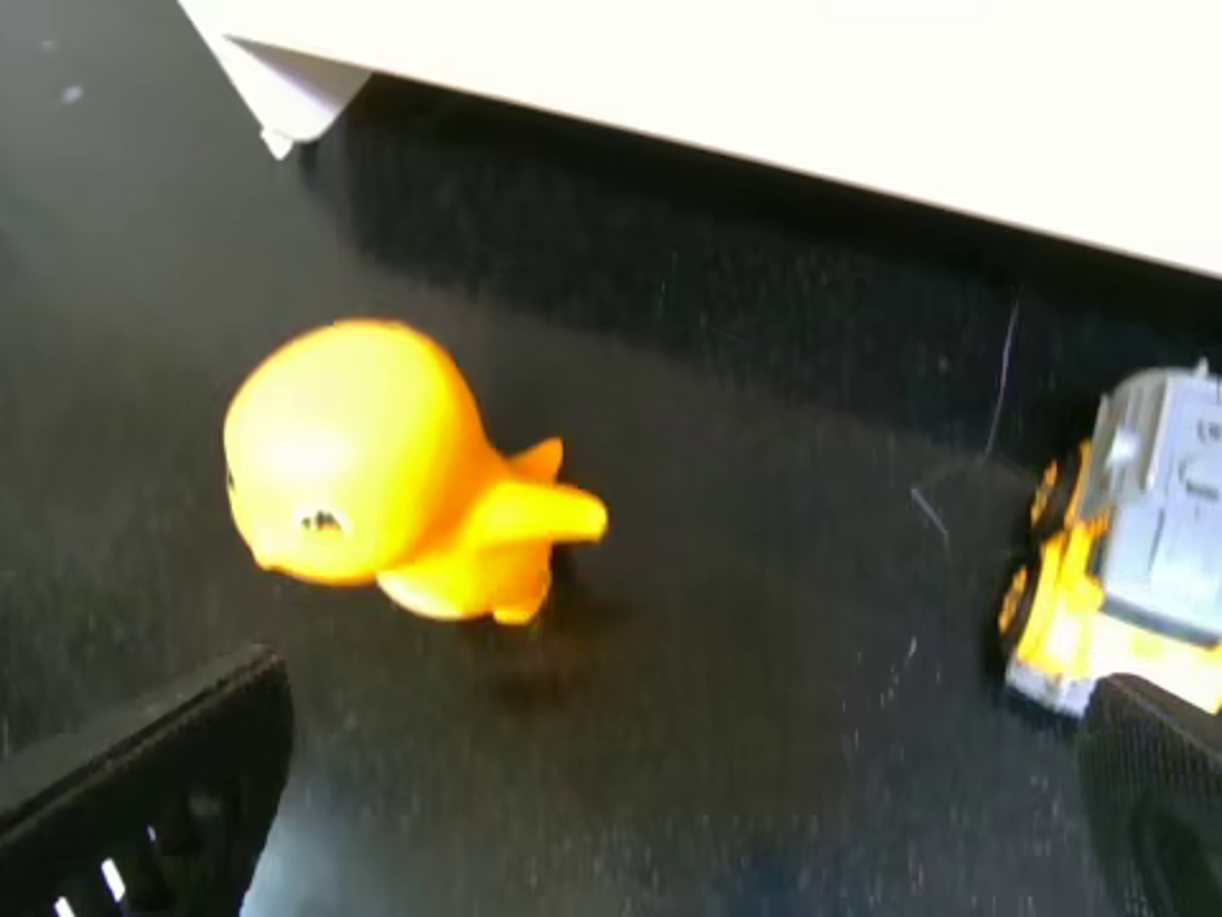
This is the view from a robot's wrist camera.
What would you say the width of the toy @ (380, 495) is? A rough figure will do. Reply in plain English.
Answer: The width of the toy @ (380, 495) is 0.06 m.
